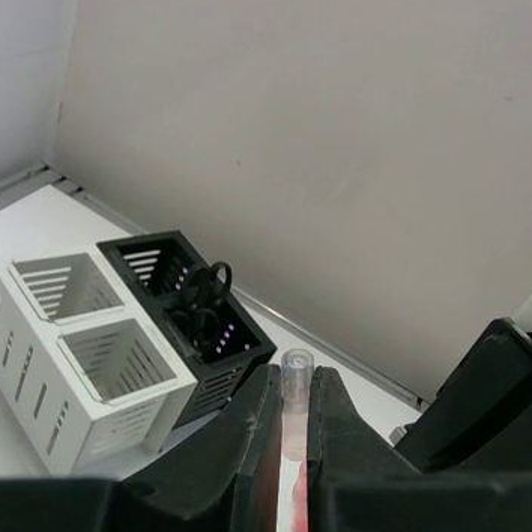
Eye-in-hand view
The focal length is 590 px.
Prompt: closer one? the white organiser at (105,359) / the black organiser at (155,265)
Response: the white organiser

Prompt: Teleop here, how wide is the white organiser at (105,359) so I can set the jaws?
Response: about 14.7 centimeters

